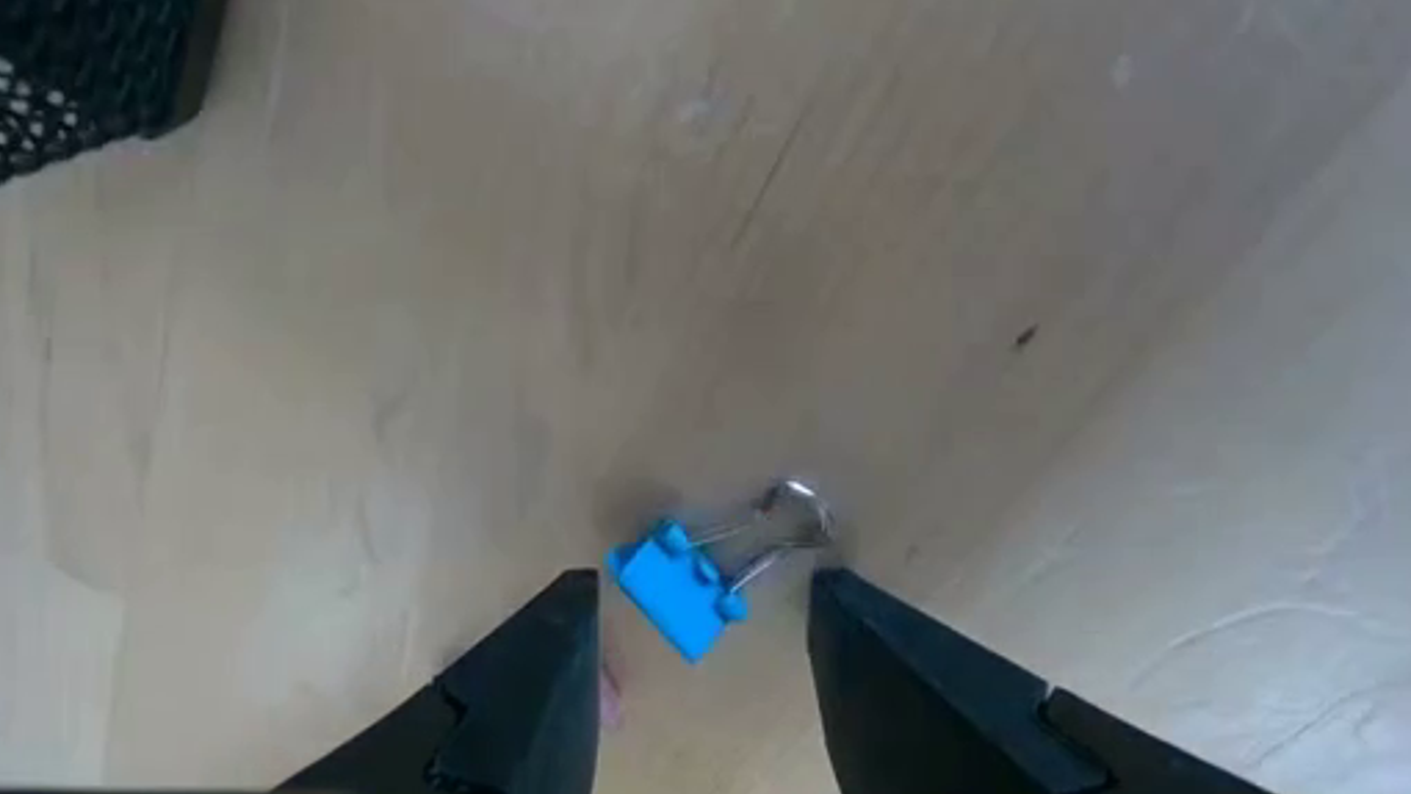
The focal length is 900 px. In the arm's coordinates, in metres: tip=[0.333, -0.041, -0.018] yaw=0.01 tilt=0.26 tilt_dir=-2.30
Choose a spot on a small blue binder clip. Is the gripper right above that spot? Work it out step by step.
Small blue binder clip: at (679, 590)
Going straight down, the gripper lands at: (688, 608)
Error right in the image: about -0.001 m
Error up in the image: about 0.007 m
Image right, in the arm's axes = (cos(yaw), sin(yaw)) = (cos(0.01), sin(0.01)) = (1.000, 0.010)
Image up, in the arm's axes = (-sin(yaw), cos(yaw)) = (-0.010, 1.000)
Move = error right * image right + error up * image up = -0.001 * (1.000, 0.010) + 0.007 * (-0.010, 1.000) = (-0.001, 0.007) m
Goal = tip + move = (0.333, -0.041) + (-0.001, 0.007) = (0.332, -0.034) m
Length of the move = sqrt((-0.001)^2 + 0.007^2) = 0.007 m
Lined up (within 0.02 m)? 0.007 < 0.02, so yes
